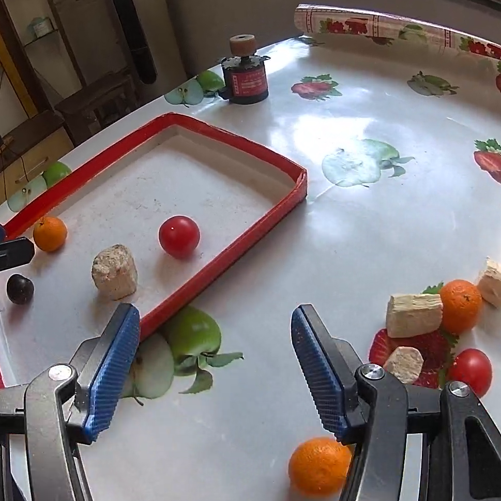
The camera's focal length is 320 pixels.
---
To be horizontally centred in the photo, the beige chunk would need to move right.
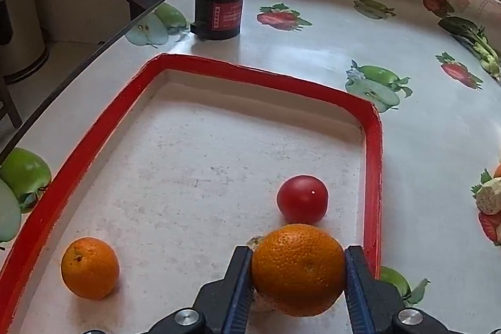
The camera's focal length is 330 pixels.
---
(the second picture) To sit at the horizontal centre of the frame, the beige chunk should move left.
